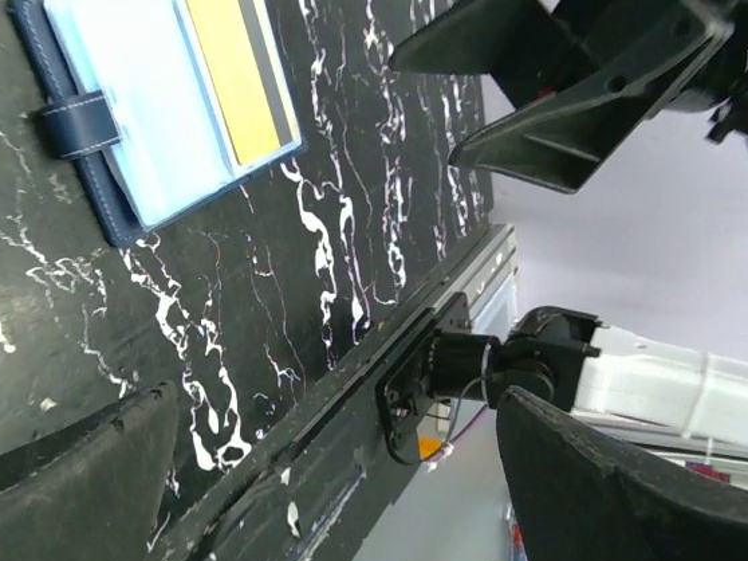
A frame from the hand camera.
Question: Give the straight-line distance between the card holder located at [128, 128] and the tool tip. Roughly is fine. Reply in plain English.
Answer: From the end effector fingertips to the card holder located at [128, 128] it is 17 centimetres.

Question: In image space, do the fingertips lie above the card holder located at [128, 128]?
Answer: No.

